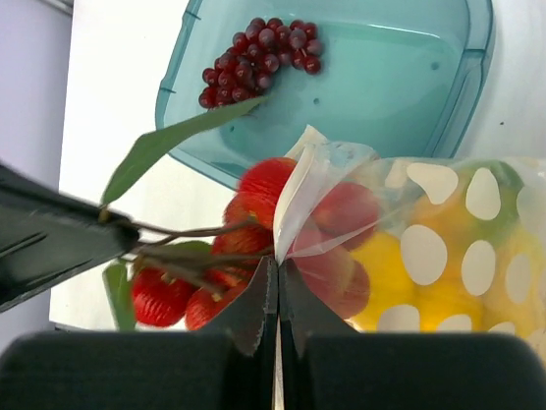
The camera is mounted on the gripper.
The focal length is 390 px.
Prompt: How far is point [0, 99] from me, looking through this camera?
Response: 76.8 cm.

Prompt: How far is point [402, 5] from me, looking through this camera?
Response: 40.4 cm.

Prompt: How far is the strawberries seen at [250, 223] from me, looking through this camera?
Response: 19.7 cm.

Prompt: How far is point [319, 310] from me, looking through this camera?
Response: 9.2 cm.

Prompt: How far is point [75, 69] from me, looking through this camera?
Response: 82.4 cm.

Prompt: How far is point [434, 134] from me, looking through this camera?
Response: 36.2 cm.

